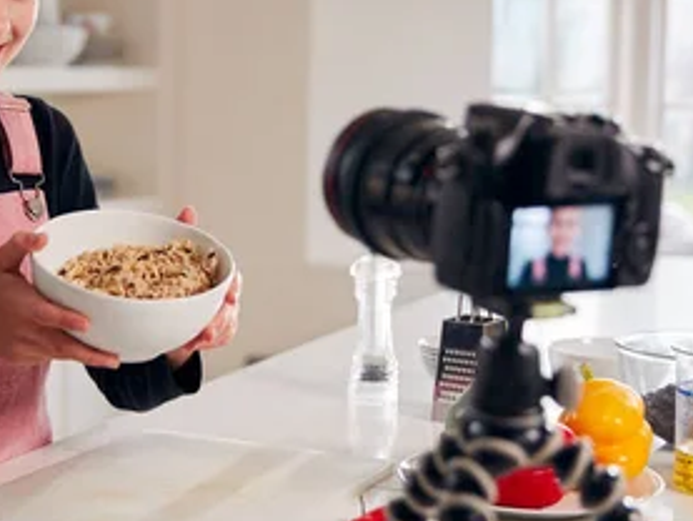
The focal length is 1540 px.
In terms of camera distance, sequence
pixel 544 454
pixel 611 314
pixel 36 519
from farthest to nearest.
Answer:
pixel 611 314
pixel 36 519
pixel 544 454

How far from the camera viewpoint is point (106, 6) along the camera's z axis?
16.0 ft

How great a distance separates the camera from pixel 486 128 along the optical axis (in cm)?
79

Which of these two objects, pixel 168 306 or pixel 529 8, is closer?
pixel 168 306

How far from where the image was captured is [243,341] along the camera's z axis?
5.01 metres

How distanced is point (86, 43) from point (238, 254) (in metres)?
0.86

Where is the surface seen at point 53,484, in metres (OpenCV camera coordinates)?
(-0.24, 0.19, 1.27)

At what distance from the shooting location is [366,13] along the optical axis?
191 inches

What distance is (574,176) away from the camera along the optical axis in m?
0.80

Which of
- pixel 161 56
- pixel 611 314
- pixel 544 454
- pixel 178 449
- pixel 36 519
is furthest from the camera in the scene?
pixel 161 56

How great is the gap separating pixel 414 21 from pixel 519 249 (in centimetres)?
419

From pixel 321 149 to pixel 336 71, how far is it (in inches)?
9.8

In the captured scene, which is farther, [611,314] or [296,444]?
[611,314]

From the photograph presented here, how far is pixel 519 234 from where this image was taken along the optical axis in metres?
0.79

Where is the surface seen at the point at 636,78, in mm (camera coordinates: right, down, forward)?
(1067, -668, 5658)

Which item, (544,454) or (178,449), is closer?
(544,454)

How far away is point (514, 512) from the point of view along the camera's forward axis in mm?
1241

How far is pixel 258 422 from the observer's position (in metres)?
1.57

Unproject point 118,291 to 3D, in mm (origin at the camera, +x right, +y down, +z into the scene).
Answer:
(-180, 25, 1212)

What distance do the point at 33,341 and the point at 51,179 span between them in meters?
0.46

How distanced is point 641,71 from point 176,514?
4697mm

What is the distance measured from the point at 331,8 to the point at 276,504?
3.71 m

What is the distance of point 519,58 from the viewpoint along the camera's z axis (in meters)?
5.50
